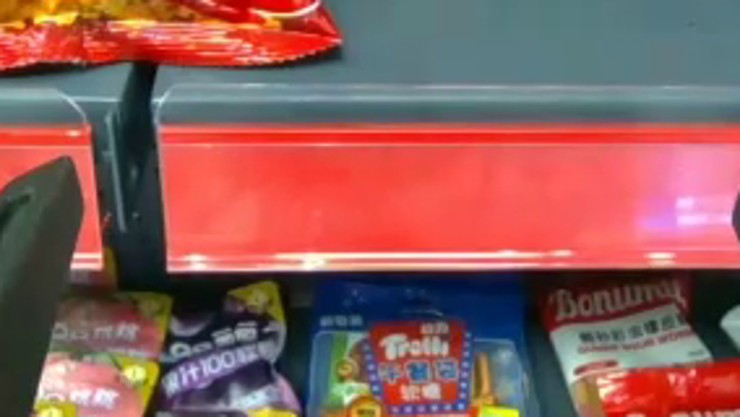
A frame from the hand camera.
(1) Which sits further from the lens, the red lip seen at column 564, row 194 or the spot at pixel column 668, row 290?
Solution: the spot at pixel column 668, row 290
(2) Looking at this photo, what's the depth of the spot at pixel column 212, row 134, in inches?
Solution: 8 inches
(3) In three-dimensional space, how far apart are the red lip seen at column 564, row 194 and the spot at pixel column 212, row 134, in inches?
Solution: 3 inches
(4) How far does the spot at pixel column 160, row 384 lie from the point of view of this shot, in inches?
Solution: 20 inches
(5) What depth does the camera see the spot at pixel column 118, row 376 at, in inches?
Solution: 20 inches
